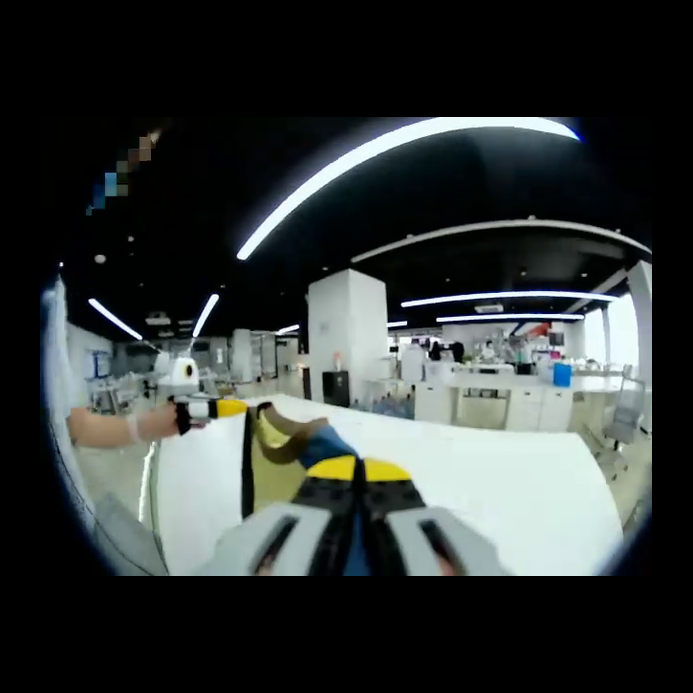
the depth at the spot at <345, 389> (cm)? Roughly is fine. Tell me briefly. It's 288 cm away.
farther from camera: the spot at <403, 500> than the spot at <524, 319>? Nope.
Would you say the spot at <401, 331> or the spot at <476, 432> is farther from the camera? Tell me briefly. Probably the spot at <401, 331>.
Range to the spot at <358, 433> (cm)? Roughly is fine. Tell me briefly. Its depth is about 92 cm.
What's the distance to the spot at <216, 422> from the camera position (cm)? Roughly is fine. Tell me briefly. About 97 cm from the camera.
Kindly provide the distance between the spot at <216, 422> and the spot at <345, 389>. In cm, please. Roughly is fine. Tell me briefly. The distance is about 203 cm.
